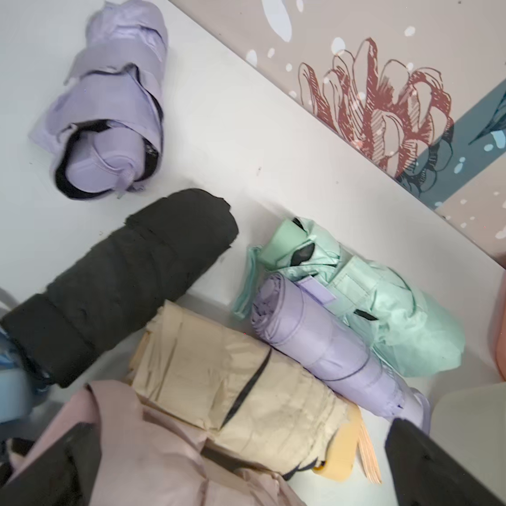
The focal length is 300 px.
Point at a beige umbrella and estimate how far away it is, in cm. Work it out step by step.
Pixel: (237, 372)
Edge pixels: (143, 337), (328, 446)
Apparent size = sqrt((328 - 143)**2 + (446 - 337)**2) = 215 px
Real size ~ 14.4 cm
Depth = focal length * real size / apparent size = 300 * 14.4 / 215 = 20.1 cm
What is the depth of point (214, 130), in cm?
32.9
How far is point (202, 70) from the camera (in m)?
0.36
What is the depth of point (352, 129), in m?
0.47
